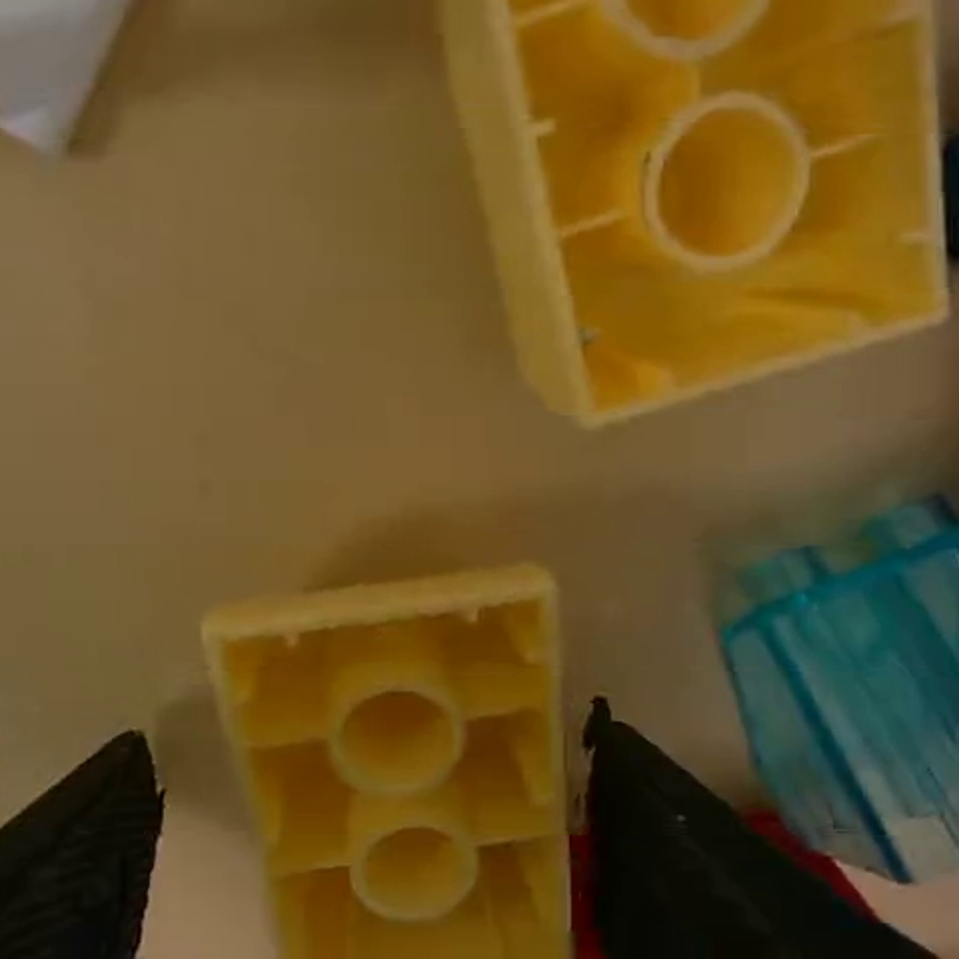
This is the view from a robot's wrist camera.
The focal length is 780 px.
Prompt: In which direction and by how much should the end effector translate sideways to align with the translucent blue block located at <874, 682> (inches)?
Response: 2.2 right

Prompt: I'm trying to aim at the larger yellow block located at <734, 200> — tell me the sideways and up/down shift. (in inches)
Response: 1.2 right, 2.6 up

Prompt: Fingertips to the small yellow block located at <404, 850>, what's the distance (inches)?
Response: 0.6

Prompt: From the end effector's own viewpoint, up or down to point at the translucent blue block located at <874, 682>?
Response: up

